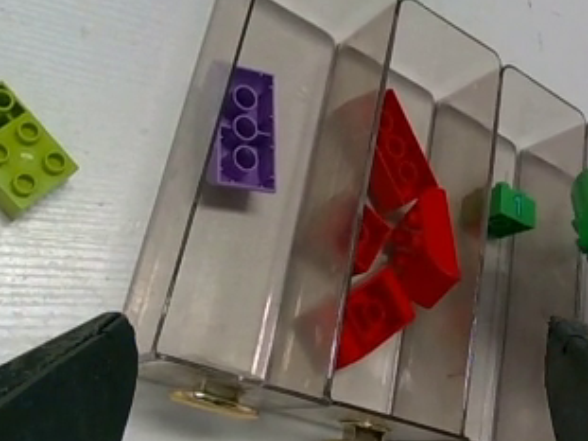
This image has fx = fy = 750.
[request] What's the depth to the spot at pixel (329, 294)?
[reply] Close to 347 mm.
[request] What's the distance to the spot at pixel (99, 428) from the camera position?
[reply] It's roughly 133 mm from the lens.
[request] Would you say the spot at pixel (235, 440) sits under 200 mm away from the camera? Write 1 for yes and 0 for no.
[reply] 0
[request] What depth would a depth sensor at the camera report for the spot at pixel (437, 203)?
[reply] Roughly 412 mm.
